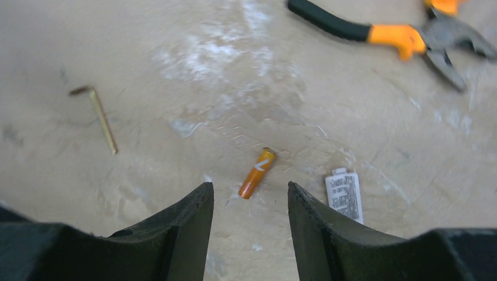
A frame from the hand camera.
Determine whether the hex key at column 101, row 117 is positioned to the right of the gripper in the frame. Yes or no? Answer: no
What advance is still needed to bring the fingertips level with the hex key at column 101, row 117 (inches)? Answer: 3.0 inches
